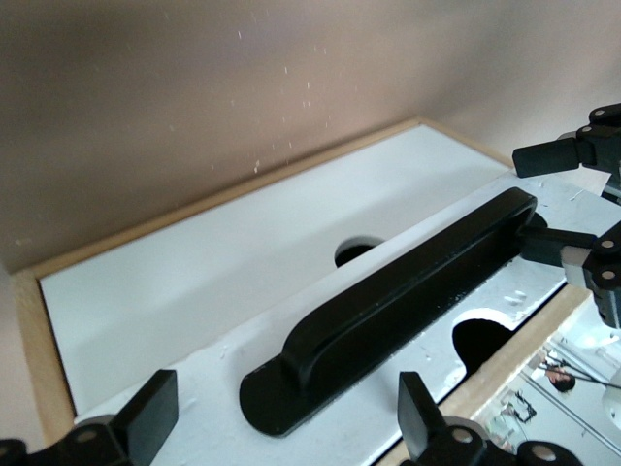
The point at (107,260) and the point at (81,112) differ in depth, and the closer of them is the point at (81,112).
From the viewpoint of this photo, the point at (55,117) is 0.181 m away.
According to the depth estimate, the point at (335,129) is 0.308 m from the camera.
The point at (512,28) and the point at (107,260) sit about 0.437 m from each other.
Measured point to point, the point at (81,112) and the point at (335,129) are 0.183 m apart.
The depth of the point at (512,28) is 0.387 m.
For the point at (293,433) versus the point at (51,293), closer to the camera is the point at (293,433).
